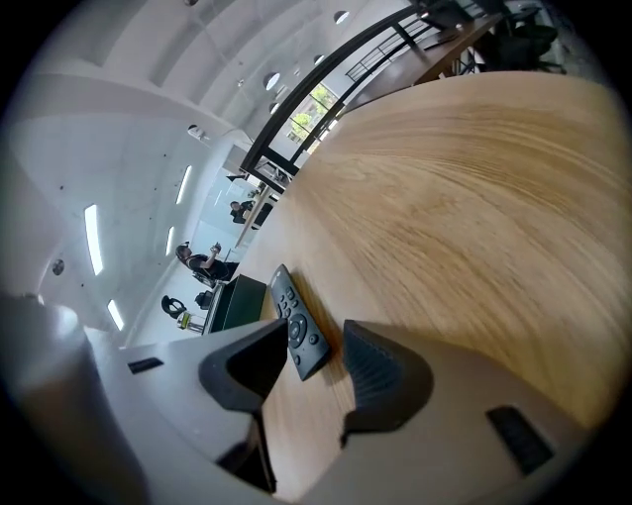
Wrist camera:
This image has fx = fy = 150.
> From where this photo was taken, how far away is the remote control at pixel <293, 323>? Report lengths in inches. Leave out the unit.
5.5
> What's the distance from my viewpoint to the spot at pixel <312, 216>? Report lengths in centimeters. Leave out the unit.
23.4
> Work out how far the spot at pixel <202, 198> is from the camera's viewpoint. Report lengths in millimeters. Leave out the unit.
4219
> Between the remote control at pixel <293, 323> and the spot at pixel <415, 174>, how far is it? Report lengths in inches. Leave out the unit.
6.9
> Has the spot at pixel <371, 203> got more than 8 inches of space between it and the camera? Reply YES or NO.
NO
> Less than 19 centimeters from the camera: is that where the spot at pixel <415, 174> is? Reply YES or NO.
YES
